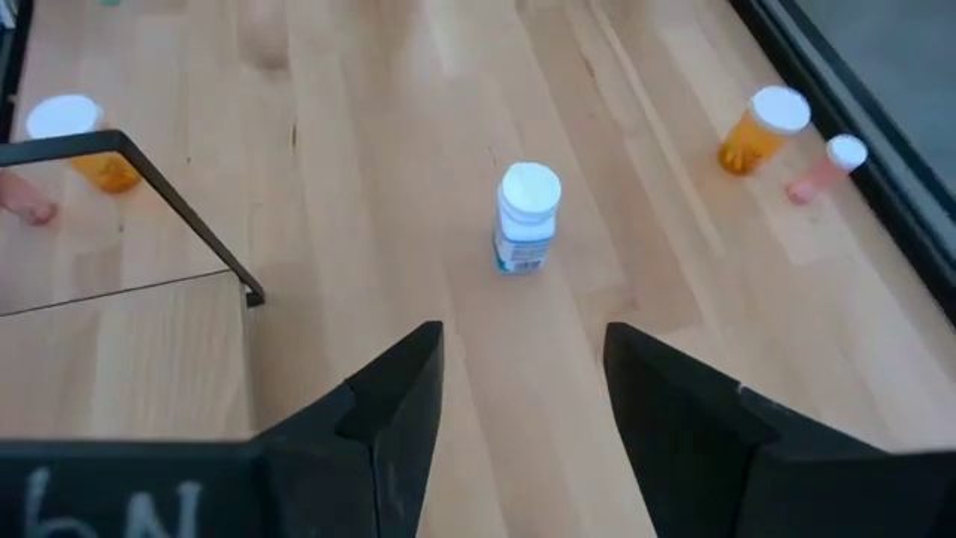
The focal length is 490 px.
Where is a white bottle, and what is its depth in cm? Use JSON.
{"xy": [529, 189], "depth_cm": 31.7}
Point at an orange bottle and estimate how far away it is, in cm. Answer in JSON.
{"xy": [774, 118], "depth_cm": 37.7}
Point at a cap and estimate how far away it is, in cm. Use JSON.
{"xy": [847, 151], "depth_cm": 37.2}
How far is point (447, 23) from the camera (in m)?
0.495
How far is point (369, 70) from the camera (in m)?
0.461
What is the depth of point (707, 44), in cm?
50.5
